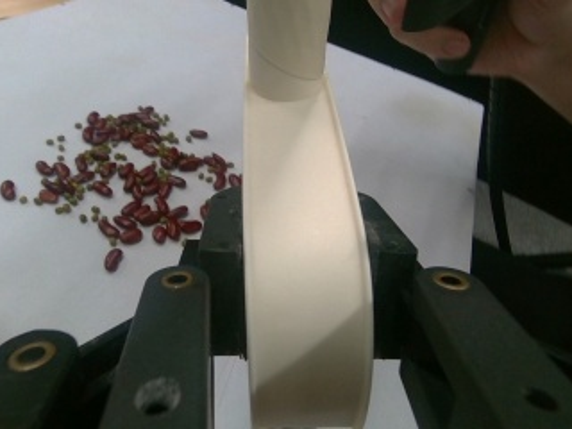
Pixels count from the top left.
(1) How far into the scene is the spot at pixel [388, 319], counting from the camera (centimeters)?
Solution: Roughly 8.2 cm from the viewpoint.
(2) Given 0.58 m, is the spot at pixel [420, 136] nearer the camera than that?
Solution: yes
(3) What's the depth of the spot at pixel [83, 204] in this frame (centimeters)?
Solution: The camera is 24.5 cm from the spot at pixel [83, 204].
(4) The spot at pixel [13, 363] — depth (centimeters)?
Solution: 5.4 cm.
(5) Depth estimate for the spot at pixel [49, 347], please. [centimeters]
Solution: Somewhere near 5.8 cm.
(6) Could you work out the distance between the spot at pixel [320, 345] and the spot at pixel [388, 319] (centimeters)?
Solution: About 1.9 cm, straight-line.
